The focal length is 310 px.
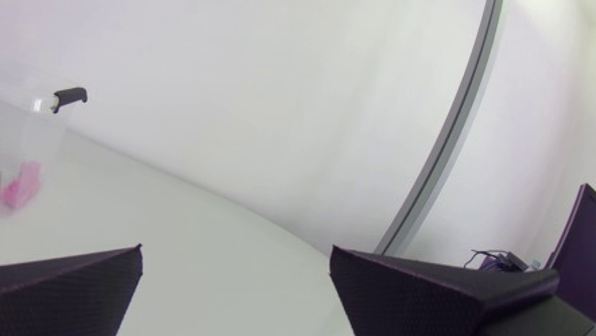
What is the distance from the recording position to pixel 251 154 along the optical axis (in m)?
0.81

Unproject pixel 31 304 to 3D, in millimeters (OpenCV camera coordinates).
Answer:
(-48, 26, 37)

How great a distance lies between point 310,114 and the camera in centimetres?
82.5

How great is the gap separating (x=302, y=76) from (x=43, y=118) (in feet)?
2.09

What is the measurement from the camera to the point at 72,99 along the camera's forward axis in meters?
0.30

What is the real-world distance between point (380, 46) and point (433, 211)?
0.61m

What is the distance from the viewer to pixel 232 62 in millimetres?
731

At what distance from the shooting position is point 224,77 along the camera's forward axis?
2.410ft

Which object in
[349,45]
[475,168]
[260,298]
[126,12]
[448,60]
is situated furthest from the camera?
[475,168]

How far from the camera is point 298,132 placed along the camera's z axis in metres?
0.83

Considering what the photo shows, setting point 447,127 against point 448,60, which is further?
point 448,60

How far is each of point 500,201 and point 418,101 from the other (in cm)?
72.2

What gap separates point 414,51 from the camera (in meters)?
0.86

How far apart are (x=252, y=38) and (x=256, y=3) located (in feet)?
0.32

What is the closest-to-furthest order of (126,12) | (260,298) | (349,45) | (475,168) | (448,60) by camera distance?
(260,298)
(126,12)
(349,45)
(448,60)
(475,168)

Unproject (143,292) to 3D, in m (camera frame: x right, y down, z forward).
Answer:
(-0.186, 0.156, 0.322)

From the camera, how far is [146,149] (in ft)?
2.38

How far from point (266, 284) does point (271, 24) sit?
613 millimetres

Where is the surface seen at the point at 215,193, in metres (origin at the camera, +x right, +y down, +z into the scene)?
(-0.224, 0.070, 0.810)

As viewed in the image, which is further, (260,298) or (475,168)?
(475,168)

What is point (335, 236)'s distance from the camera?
962mm

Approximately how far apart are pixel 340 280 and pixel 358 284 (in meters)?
0.01

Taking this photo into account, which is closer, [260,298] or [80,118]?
[260,298]
